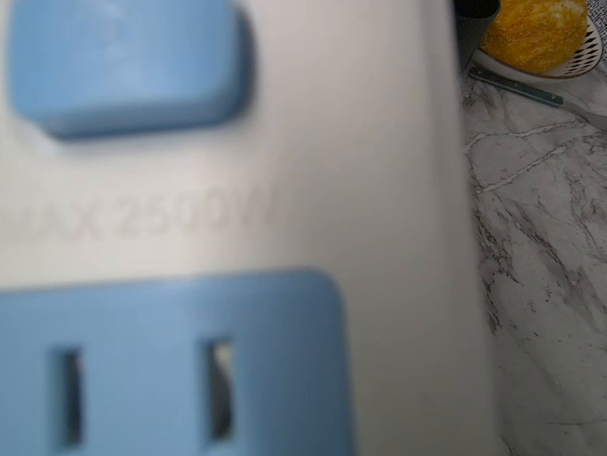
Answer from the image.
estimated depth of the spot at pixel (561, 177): 41.6 cm.
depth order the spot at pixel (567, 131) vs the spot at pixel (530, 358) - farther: The spot at pixel (567, 131).
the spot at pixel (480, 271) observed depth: 34.3 cm.
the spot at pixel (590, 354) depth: 32.1 cm.
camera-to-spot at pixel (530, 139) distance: 43.8 cm.
